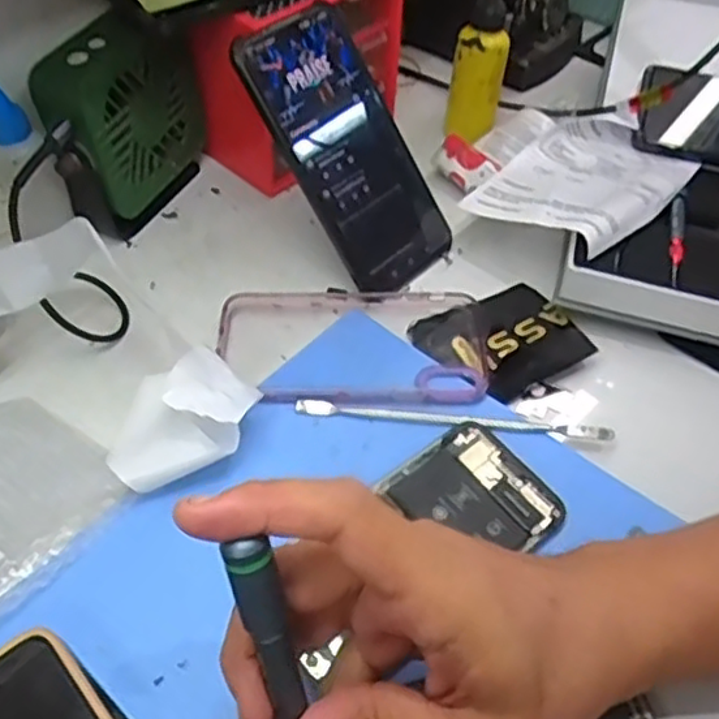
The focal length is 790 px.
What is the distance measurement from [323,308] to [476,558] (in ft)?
0.797

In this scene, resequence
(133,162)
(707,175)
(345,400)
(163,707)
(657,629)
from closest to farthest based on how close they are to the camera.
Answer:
(657,629), (163,707), (345,400), (133,162), (707,175)

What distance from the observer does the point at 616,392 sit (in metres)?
0.432

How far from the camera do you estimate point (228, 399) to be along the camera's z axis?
0.361 metres

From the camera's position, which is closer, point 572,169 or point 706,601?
point 706,601

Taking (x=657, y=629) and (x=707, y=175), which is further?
(x=707, y=175)

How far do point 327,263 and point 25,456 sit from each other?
21.4cm

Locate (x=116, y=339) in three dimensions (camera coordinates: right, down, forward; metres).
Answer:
(-0.139, -0.012, 0.451)

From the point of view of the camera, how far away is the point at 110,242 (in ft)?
1.638

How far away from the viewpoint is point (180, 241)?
1.657 ft

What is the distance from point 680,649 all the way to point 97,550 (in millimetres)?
249

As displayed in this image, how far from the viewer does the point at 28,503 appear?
362mm

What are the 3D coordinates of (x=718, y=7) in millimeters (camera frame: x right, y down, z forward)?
(283, -278, 618)

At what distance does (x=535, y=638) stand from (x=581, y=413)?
204mm

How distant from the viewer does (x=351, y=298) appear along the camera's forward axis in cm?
47.1

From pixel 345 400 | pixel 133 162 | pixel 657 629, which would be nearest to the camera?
pixel 657 629

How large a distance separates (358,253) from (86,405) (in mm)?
177

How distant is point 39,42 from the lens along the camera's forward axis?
0.454m

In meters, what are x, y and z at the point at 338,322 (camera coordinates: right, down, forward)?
(-0.013, -0.022, 0.458)

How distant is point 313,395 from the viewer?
0.418 m

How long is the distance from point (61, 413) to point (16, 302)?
0.213 ft

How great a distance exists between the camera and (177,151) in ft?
1.689

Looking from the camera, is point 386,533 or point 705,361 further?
point 705,361
